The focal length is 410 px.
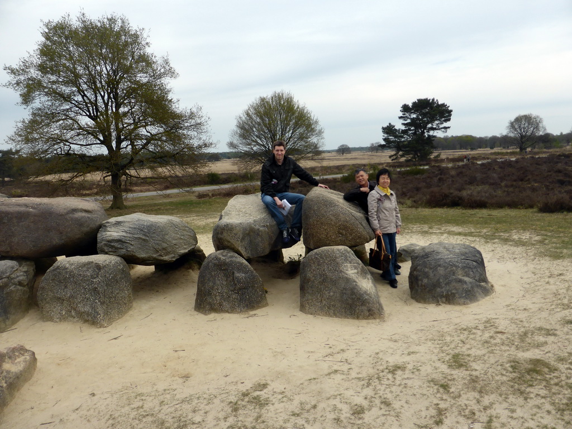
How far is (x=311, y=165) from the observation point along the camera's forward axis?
215 feet

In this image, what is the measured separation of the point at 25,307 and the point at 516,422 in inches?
254

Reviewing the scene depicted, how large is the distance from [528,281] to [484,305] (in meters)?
1.32

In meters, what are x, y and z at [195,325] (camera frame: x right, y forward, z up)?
(-1.27, 5.74, -1.56)

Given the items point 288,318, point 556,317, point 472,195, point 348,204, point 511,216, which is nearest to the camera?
point 556,317

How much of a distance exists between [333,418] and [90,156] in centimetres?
1961

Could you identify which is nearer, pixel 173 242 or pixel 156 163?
pixel 173 242

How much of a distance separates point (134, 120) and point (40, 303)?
15557mm

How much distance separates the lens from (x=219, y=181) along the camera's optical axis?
3631cm

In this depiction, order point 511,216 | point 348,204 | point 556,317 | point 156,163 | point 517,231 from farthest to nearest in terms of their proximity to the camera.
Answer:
point 156,163, point 511,216, point 517,231, point 348,204, point 556,317

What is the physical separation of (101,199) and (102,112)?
20.0 feet

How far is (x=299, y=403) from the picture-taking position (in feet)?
12.3

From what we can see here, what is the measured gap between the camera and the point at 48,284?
591cm

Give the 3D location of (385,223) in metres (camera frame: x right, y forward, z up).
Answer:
(1.58, 6.52, -0.14)

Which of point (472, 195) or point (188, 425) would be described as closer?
point (188, 425)

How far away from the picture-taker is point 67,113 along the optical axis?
19.0 meters

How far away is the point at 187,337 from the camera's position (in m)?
5.40

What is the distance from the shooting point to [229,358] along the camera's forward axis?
474 cm

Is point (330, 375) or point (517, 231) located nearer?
point (330, 375)

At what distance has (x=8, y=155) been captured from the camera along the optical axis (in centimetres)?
1998

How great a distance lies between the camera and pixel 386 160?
72625 mm

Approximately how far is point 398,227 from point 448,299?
1434mm

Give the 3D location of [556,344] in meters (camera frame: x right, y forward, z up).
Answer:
(2.75, 4.18, -1.32)
